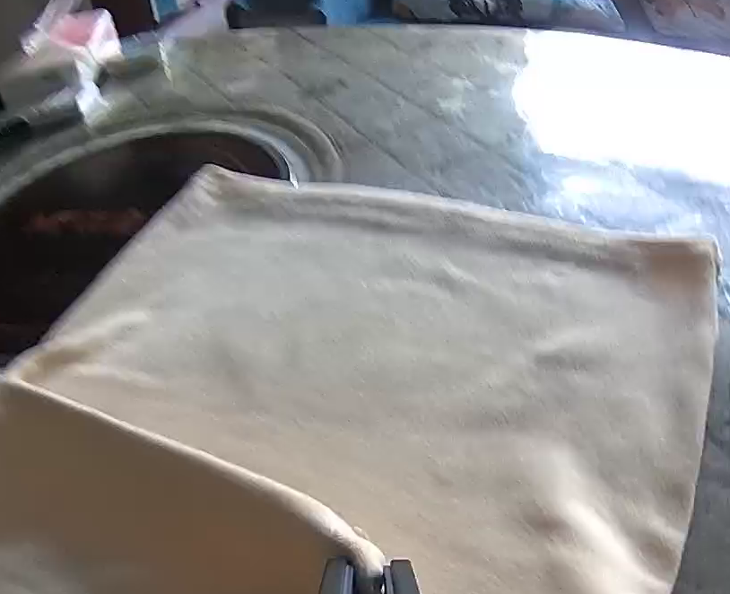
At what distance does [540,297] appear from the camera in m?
0.276

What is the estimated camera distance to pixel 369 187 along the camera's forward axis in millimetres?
374

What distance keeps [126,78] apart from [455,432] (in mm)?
515

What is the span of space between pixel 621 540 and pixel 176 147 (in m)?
0.387

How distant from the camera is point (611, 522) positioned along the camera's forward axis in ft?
0.620

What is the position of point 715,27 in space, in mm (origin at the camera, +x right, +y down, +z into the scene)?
(939, -781, 1557)

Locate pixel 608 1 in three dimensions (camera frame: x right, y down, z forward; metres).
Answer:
(0.640, -0.821, 1.603)

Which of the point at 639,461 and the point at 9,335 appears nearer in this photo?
the point at 639,461

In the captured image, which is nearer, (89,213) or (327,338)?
(327,338)

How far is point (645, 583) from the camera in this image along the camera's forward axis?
17.0 centimetres

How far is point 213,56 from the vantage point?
60.1cm

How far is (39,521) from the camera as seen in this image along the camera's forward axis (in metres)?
0.181

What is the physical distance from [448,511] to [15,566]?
13.9 cm

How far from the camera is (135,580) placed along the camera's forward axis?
0.545ft

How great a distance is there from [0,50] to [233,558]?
9.650 ft

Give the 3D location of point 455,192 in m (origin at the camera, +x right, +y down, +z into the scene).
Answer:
(0.048, -0.058, 0.360)

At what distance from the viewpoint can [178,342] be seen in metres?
0.282

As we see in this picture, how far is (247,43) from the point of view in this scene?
0.617m

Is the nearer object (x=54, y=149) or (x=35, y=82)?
(x=54, y=149)

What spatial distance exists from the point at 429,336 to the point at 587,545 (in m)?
0.109

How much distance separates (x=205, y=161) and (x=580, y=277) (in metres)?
0.258

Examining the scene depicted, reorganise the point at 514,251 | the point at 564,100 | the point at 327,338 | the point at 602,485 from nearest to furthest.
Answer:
the point at 602,485 < the point at 327,338 < the point at 514,251 < the point at 564,100

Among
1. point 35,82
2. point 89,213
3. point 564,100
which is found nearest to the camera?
point 89,213
